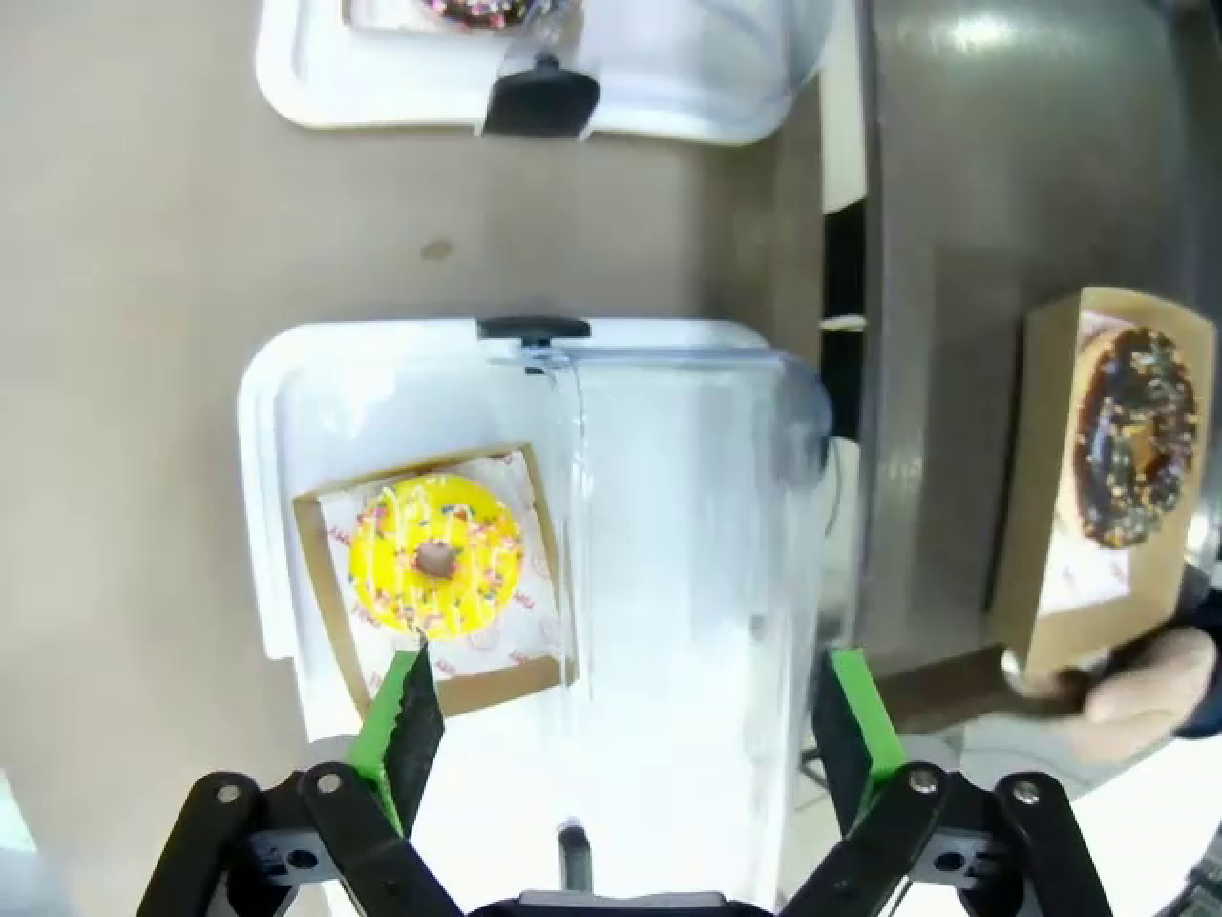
The width across the yellow donut at column 434, row 568 works out to 90mm.
